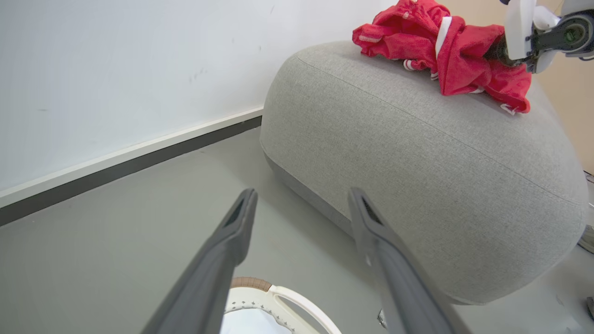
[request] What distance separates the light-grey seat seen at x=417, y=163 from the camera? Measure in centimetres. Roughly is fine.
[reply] 32cm.
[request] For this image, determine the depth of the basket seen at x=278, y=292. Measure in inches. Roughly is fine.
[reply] 11in.
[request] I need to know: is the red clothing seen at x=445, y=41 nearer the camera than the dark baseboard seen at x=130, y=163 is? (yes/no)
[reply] Yes.
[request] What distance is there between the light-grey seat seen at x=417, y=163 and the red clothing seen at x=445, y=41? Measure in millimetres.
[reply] 176mm.
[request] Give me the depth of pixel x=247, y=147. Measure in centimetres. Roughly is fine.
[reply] 70cm.
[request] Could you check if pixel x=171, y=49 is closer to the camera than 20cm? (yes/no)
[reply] No.
